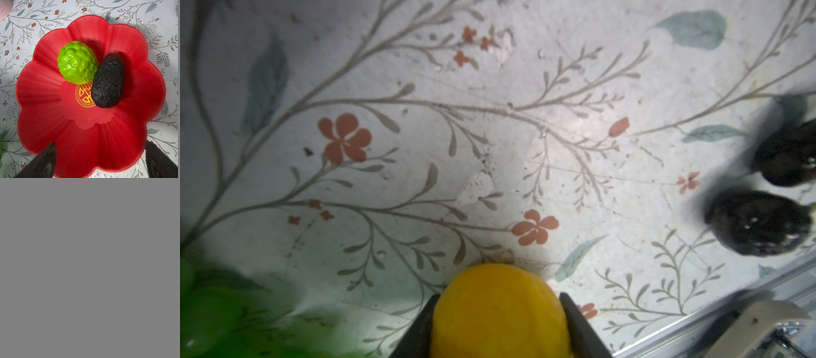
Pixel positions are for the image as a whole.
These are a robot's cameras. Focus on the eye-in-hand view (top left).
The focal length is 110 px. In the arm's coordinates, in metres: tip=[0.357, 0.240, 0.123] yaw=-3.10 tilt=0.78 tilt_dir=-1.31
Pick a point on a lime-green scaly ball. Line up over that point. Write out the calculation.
Lime-green scaly ball: pixel (77, 62)
Where the gripper would land: (112, 134)
Offset right in the picture ≈ -0.045 m
Offset up in the picture ≈ 0.102 m
Picture right, in the arm's axes = (cos(yaw), sin(yaw)) = (cos(-3.10), sin(-3.10)) = (-0.999, -0.042)
Picture up, in the arm's axes = (-sin(yaw), cos(yaw)) = (0.042, -0.999)
Move = offset right × picture right + offset up × picture up = -0.045 × (-0.999, -0.042) + 0.102 × (0.042, -0.999) = (0.049, -0.100) m
New position = tip + move = (0.357, 0.240) + (0.049, -0.100) = (0.406, 0.140) m
Length of the move = √(0.049² + (-0.100)²) = 0.111 m
Lined up to begin with (within 0.02 m)? 0.111 ≥ 0.02, so no
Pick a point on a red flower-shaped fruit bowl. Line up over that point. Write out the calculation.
Red flower-shaped fruit bowl: pixel (46, 92)
Where the gripper would land: (112, 134)
Offset right in the picture ≈ -0.138 m
Offset up in the picture ≈ 0.077 m
Picture right, in the arm's axes = (cos(yaw), sin(yaw)) = (cos(-3.10), sin(-3.10)) = (-0.999, -0.042)
Picture up, in the arm's axes = (-sin(yaw), cos(yaw)) = (0.042, -0.999)
Move = offset right × picture right + offset up × picture up = -0.138 × (-0.999, -0.042) + 0.077 × (0.042, -0.999) = (0.141, -0.071) m
New position = tip + move = (0.357, 0.240) + (0.141, -0.071) = (0.498, 0.169) m
Length of the move = √(0.141² + (-0.071)²) = 0.158 m
Lined up to begin with (within 0.02 m)? 0.158 ≥ 0.02, so no
